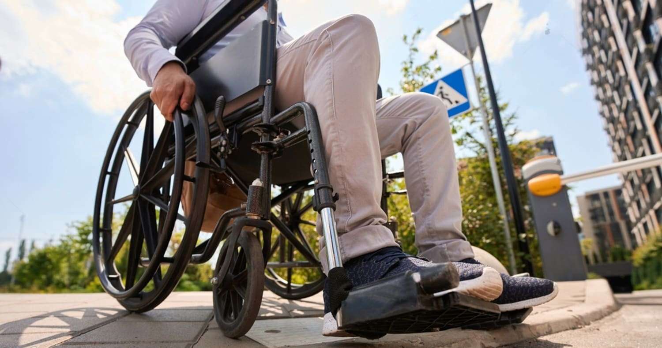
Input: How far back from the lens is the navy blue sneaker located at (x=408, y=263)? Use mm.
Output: 725 mm
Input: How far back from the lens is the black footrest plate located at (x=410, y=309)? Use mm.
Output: 629 mm
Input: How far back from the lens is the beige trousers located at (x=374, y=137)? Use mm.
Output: 875 mm
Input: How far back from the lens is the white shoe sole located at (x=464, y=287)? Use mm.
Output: 671 mm
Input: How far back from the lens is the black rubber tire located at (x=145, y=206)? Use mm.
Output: 1349 mm
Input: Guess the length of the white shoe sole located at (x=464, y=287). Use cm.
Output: 27.9 cm
